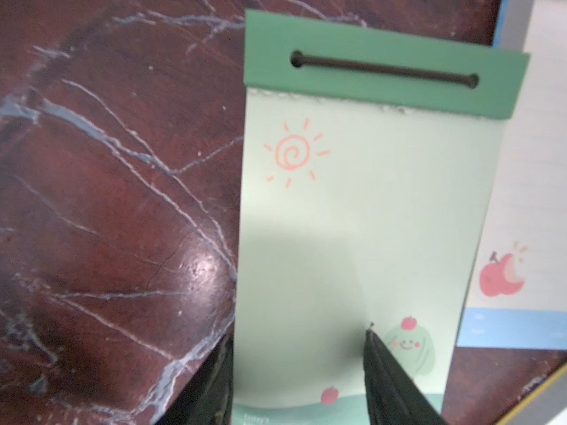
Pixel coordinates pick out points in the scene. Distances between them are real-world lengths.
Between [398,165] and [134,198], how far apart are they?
100 mm

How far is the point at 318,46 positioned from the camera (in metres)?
0.07

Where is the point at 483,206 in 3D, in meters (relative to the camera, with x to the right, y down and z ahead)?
(0.077, -0.002, 0.087)

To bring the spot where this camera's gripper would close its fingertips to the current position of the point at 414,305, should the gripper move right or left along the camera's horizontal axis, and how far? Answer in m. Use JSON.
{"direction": "right", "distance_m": 0.046}

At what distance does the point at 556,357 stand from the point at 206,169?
196 millimetres

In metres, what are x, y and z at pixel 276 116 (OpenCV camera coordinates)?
(-0.002, -0.029, 0.077)

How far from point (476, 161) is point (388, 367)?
74 millimetres

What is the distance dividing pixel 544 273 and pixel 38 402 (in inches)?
8.72

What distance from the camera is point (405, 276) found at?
0.298 ft

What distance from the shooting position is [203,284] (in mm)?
103

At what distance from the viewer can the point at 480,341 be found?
9.8 cm

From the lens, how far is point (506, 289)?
0.10 m

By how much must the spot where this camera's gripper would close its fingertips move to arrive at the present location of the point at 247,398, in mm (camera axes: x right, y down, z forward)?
(-21, 21, 3)

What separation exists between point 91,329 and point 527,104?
0.19m

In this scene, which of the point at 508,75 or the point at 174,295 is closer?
the point at 508,75

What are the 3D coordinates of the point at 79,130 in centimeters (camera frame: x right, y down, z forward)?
(-7.4, -2.8, 9.1)

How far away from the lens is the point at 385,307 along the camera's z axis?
0.305ft

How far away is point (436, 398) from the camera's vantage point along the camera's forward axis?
10.4 centimetres

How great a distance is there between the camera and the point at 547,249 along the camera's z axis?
0.300 feet

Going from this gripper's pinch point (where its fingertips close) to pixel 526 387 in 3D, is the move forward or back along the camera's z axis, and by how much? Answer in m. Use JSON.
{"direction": "forward", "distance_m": 0.025}

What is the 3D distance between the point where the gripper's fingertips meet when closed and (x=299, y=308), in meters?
0.02

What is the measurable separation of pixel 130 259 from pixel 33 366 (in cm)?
6.1

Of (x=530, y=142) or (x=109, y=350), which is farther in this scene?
(x=109, y=350)

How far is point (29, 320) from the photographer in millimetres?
104

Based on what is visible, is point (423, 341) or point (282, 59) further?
point (423, 341)
